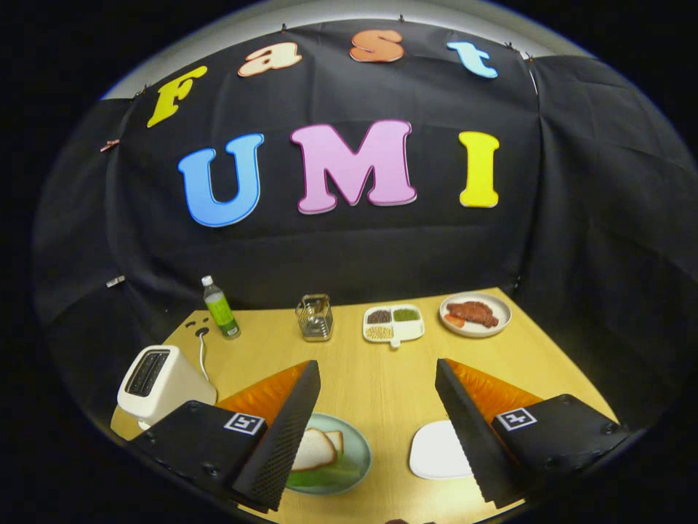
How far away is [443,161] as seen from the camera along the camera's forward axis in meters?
0.651

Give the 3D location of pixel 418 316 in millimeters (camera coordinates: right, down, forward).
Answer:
(188, 170, 616)

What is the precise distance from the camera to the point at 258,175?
26.26 inches

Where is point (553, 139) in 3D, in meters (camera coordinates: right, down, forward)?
(0.815, -0.614, 0.573)

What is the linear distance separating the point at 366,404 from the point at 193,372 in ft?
1.139

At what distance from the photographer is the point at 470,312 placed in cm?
56.9

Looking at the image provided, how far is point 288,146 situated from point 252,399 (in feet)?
2.423

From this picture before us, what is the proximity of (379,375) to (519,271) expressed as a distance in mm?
805

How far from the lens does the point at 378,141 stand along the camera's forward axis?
62.3 centimetres

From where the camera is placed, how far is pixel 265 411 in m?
0.080

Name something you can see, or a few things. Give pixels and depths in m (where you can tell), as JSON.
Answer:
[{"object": "small white tray", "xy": [432, 452]}, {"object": "metal holder", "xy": [315, 318], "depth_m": 0.589}, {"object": "white cord", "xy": [201, 356]}, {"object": "pale green plate", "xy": [360, 445], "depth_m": 0.266}, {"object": "white toaster", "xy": [158, 380]}, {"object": "green bottle", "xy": [220, 309], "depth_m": 0.599}]

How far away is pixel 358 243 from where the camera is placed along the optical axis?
0.744 meters

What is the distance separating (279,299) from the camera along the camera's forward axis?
2.673 ft

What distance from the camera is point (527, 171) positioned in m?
0.669

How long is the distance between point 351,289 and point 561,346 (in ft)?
3.085

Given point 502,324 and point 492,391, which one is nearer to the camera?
point 492,391

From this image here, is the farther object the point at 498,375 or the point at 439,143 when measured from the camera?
the point at 439,143

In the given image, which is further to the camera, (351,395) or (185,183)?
(185,183)
